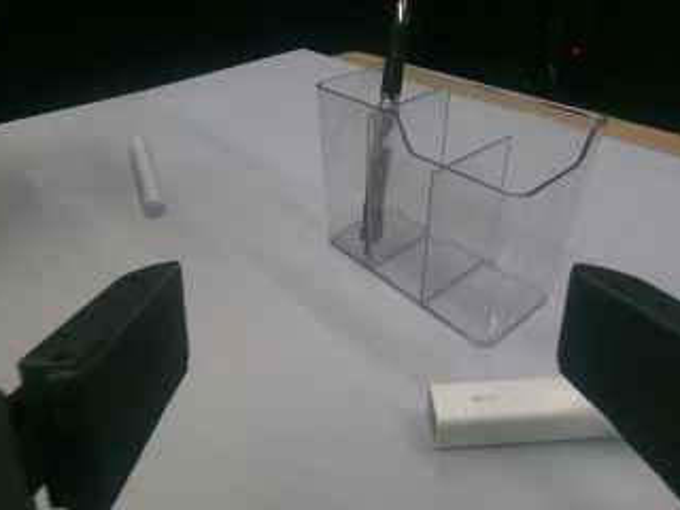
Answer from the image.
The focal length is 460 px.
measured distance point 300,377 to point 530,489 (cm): 10.4
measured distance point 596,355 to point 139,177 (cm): 36.7
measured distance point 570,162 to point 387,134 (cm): 8.3
